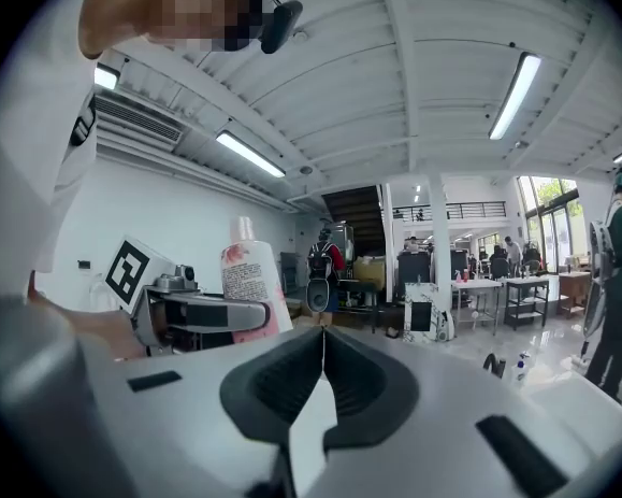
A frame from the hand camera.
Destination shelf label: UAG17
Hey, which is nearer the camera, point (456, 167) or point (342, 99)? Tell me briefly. Point (342, 99), by the look of it.
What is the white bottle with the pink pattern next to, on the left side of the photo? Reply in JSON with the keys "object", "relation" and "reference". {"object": "white bottle with pink pattern", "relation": "next to", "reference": "grey device with a black and white square marker"}
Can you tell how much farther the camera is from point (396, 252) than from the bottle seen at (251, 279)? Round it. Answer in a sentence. Depth difference is 11 ft.
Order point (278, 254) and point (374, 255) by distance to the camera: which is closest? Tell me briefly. Point (374, 255), by the look of it.
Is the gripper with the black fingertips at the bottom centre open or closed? It is closed, with its fingertips meeting at the front.
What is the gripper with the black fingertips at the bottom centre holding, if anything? It does not appear to be holding anything.
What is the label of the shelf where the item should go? The item should go to the shelf labelled UAG17.
